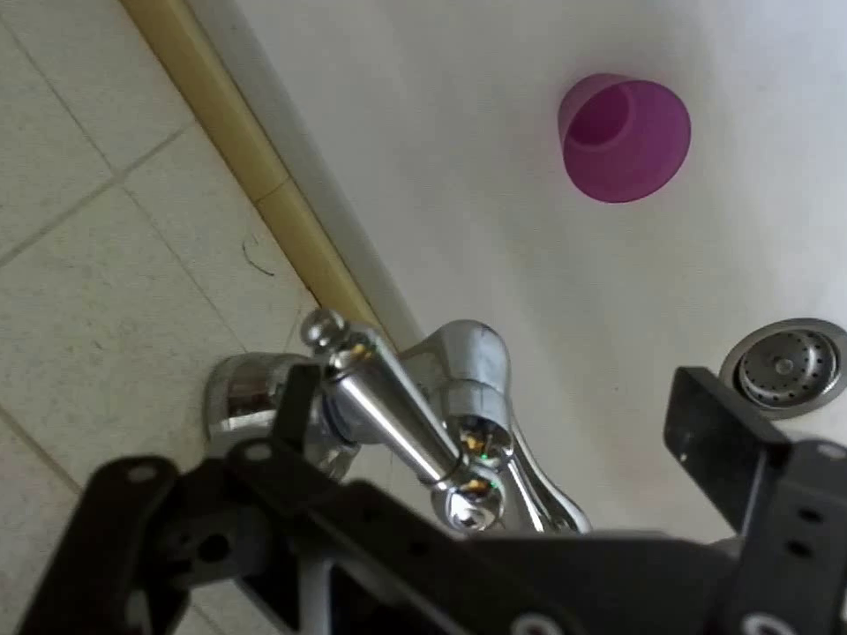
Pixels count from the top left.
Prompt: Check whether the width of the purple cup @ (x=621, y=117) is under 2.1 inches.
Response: no

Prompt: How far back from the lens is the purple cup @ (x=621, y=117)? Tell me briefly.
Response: The purple cup @ (x=621, y=117) appears at a camera distance of 15.6 inches.

